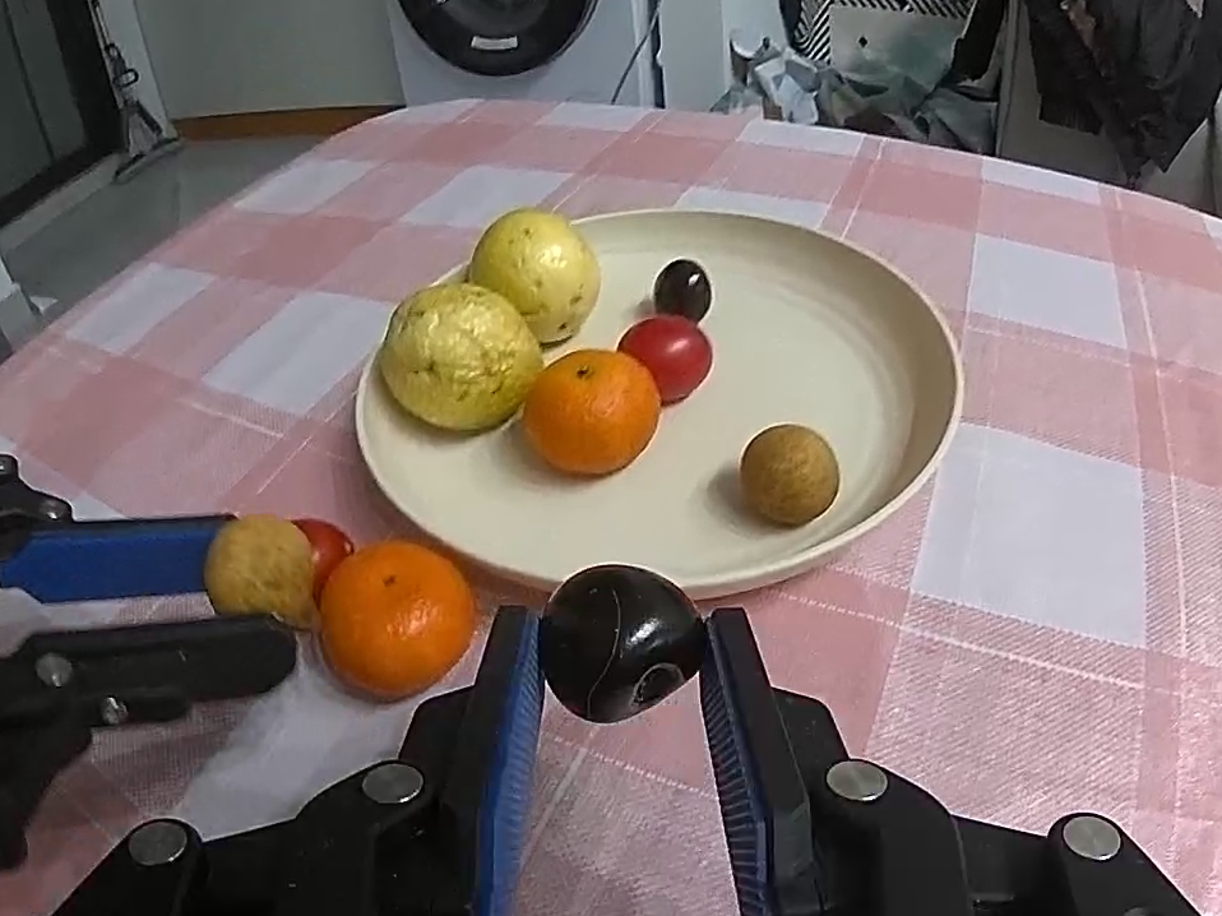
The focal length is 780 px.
the red tomato vs the dark round fruit closest: the dark round fruit
the dark round fruit real width: 2.6 cm
the cream plate @ [915, 380] to the red tomato @ [670, 357] dist: 8.6 cm
